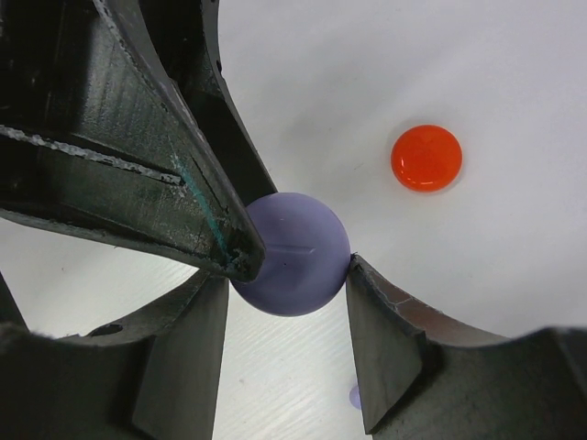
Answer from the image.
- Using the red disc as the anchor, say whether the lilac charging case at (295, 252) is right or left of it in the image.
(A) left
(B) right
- A
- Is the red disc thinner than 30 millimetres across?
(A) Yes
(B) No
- B
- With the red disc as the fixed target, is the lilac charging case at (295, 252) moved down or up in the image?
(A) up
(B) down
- A
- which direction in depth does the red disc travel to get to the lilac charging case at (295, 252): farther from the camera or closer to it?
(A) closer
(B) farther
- A
